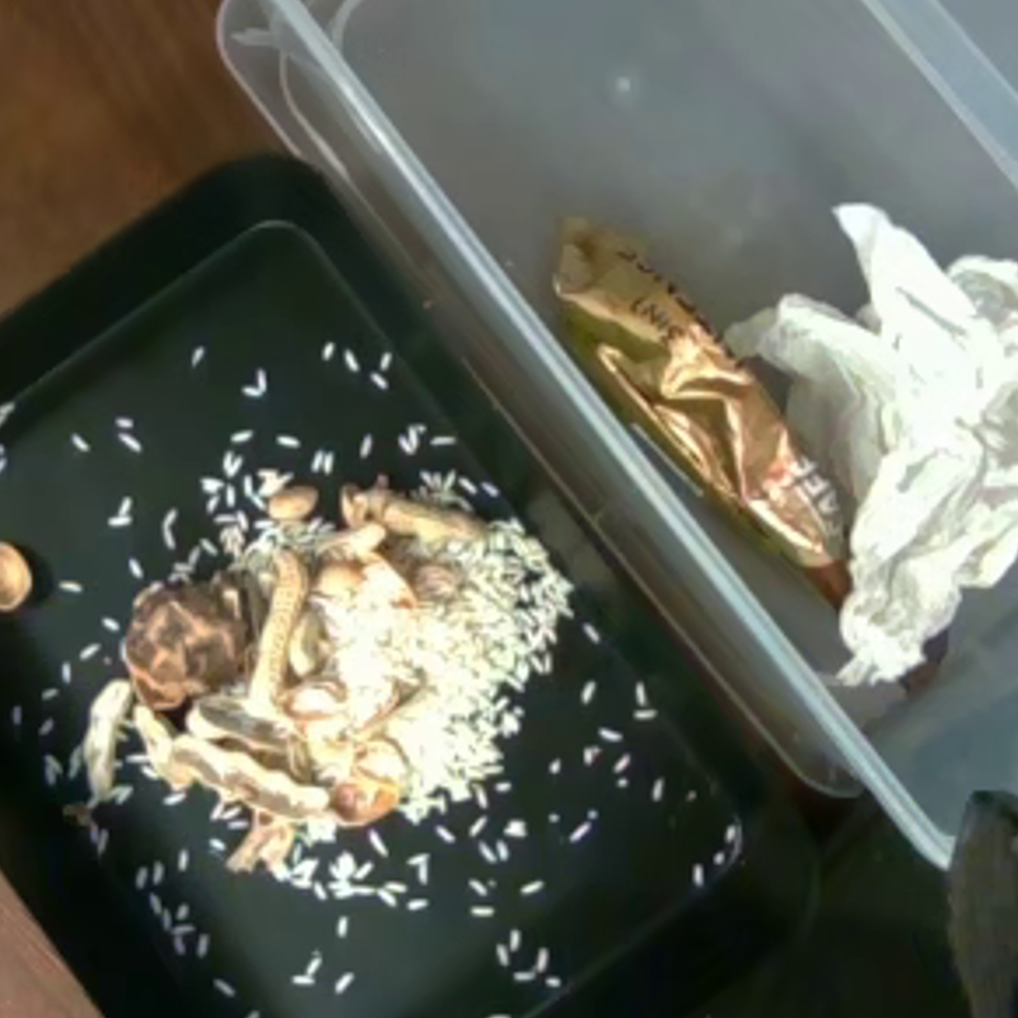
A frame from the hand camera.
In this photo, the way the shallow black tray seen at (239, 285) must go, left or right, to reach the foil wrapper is right.
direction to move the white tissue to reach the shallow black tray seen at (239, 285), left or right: left
